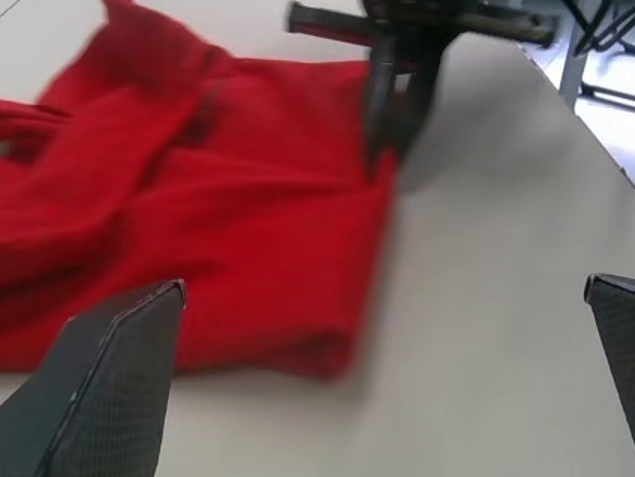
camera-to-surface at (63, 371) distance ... 6.6 cm.
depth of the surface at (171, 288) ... 9.4 cm.
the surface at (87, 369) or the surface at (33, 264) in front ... The surface at (87, 369).
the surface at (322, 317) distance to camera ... 18.6 cm.
